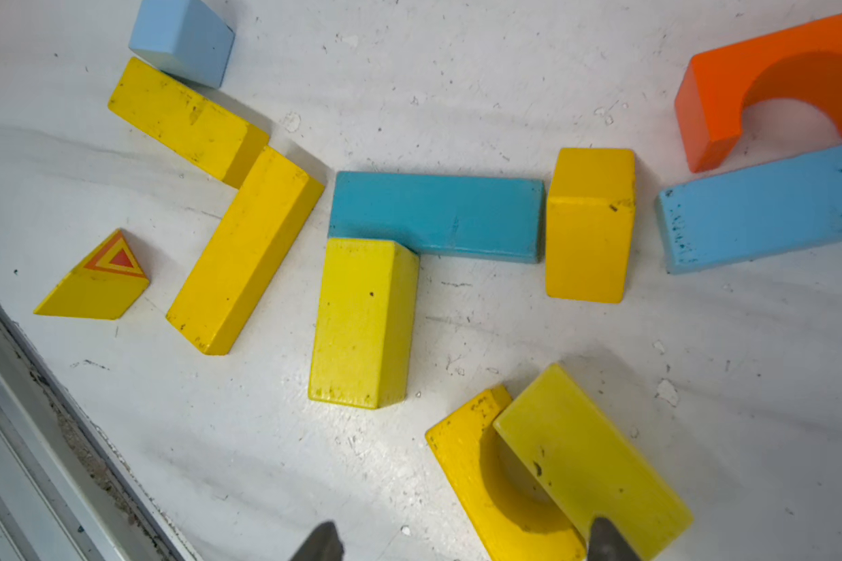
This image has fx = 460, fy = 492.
If the triangle were removed, would the number of items to the right of the gripper, from the camera's view, go down? Format: JSON -> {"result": "no"}
If the camera photo were rotated 180 degrees, which side of the light blue bar at (816, 197) would the triangle appear on: right or left? Format: JSON -> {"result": "right"}
If the light blue bar at (816, 197) slid straight away from the gripper, which way would it move across this image, right or left? Format: JSON -> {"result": "right"}
Would sliding the flat yellow block at (596, 457) rightward in the image start closing the horizontal gap to the short bar at (363, 319)? Format: JSON -> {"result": "no"}
Which way could the teal bar at (440, 214) slide in the image and risk hitting the cube at (589, 224), right or left? Format: JSON -> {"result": "right"}
A person facing the same way as the camera: which side of the orange arch at (800, 77) is the flat yellow block at (596, 457) on for them, left or right? Format: JSON -> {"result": "left"}
